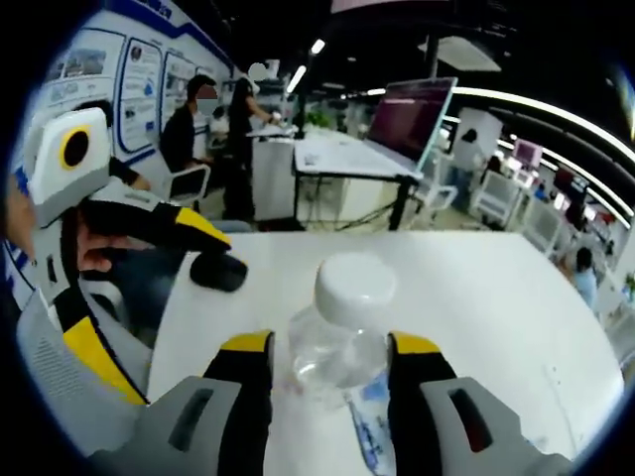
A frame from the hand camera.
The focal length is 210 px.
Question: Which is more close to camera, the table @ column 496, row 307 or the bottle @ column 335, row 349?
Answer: The bottle.

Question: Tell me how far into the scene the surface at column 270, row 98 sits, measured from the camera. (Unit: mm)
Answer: 3208 mm.

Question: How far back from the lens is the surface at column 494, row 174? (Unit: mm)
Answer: 1849 mm.

